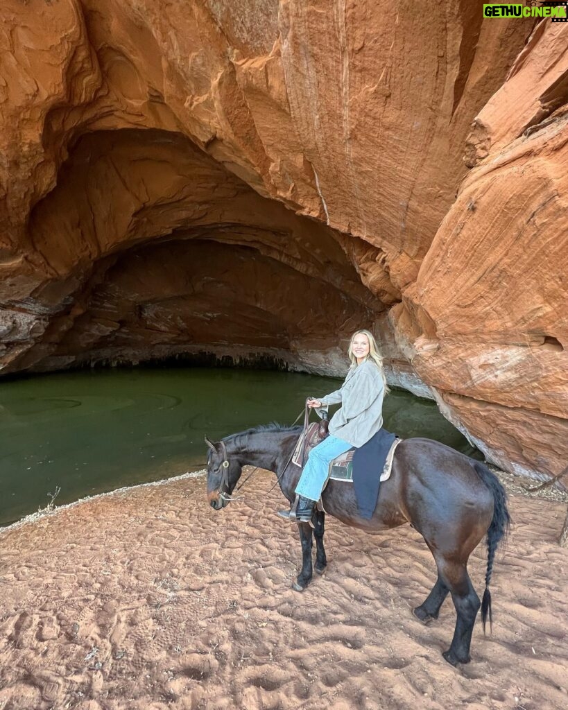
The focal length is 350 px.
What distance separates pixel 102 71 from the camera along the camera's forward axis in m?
7.47

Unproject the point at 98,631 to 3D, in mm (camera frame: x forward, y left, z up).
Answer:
(2857, 1532, -2278)

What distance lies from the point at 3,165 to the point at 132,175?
11.0ft

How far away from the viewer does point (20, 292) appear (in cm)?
1166

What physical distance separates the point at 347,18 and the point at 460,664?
21.0 feet

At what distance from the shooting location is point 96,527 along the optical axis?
15.4 ft

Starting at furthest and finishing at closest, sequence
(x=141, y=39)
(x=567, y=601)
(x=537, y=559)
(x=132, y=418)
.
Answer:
(x=132, y=418)
(x=141, y=39)
(x=537, y=559)
(x=567, y=601)

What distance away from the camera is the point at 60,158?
880 cm

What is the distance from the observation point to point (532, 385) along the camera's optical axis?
13.8 ft

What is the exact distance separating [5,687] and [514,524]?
15.7 ft

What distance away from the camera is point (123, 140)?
9.65 metres

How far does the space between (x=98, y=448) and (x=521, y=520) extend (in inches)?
312

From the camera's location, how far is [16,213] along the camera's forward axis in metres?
9.32

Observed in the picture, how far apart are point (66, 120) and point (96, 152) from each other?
6.57 ft

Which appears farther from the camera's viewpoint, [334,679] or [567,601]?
[567,601]

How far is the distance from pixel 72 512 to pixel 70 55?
27.8 ft

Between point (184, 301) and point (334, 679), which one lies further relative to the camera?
point (184, 301)

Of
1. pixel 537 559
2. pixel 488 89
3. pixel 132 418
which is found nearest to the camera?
pixel 537 559

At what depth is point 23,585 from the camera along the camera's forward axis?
11.6 ft

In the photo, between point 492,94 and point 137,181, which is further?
point 137,181

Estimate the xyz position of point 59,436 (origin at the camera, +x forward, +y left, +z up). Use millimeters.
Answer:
(8484, 5482, -1994)

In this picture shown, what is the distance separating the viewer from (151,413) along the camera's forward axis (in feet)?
34.1

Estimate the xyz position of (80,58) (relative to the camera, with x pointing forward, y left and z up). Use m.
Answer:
(7.01, 4.11, 5.99)
